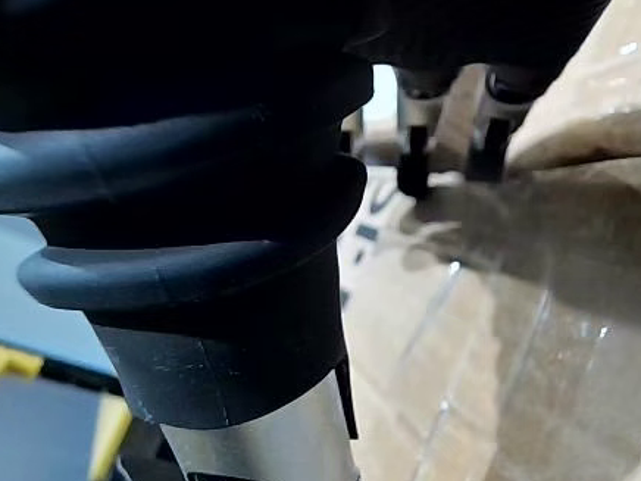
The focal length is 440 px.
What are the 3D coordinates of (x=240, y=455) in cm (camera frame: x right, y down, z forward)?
(-1.4, 3.7, 7.9)

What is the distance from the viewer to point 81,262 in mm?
61

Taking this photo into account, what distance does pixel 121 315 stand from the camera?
66 mm

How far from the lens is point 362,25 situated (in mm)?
62

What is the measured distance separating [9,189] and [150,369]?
0.03 m

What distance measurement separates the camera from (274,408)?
7.5 centimetres

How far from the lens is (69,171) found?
5.6 cm

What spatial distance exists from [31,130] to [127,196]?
0.051 feet

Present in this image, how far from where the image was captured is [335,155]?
69 mm

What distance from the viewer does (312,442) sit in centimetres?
8.3

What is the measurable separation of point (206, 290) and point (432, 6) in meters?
0.06

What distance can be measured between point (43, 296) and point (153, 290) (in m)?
0.02

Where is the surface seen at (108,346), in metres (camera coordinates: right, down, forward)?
(-0.033, 0.016, 0.072)

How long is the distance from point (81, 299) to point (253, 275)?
0.93 inches

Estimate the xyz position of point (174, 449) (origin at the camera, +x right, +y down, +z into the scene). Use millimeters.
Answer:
(-25, 37, 81)

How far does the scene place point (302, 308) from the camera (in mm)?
70

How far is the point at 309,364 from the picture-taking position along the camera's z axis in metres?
0.08
